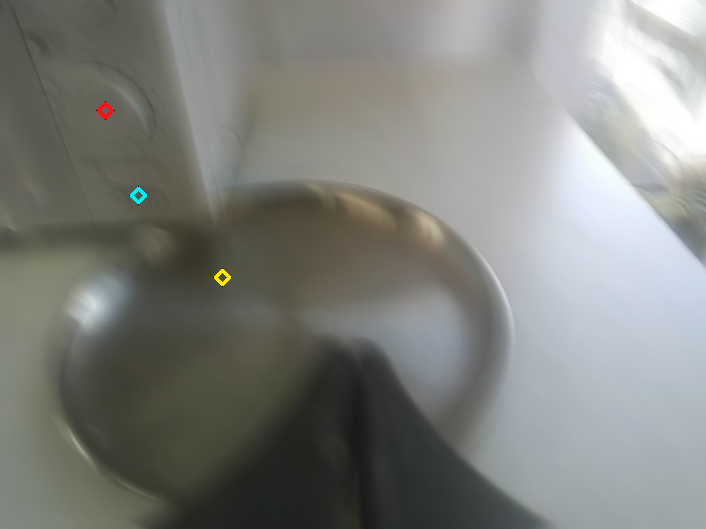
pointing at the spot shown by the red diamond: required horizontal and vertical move 14.6 centimeters left and 3.0 centimeters up
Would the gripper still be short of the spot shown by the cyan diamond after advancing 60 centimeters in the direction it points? No
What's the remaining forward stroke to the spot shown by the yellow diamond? 24.7 centimeters
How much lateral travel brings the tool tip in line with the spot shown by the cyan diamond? 14.9 centimeters left
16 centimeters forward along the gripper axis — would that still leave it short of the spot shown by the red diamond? Yes
